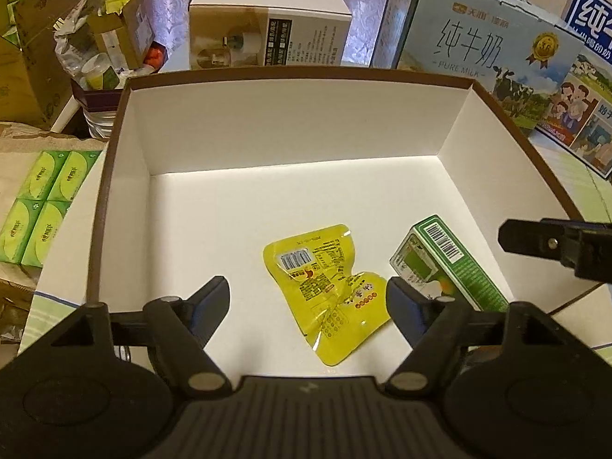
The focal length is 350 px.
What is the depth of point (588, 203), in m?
0.42
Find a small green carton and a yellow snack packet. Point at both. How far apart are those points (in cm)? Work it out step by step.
Small green carton: pixel (434, 263), depth: about 25.6 cm
Yellow snack packet: pixel (337, 307), depth: about 25.9 cm
Offset in the image plane: about 8.4 cm
Depth offset = 25.9 - 25.6 = 0.3 cm
Straight-line distance = sqrt(offset in the image plane^2 + depth offset^2) = sqrt(8.4^2 + 0.3^2) = 8.4 cm
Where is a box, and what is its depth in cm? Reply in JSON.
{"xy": [244, 20], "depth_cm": 33.3}
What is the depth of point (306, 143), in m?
0.35
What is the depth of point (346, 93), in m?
0.31
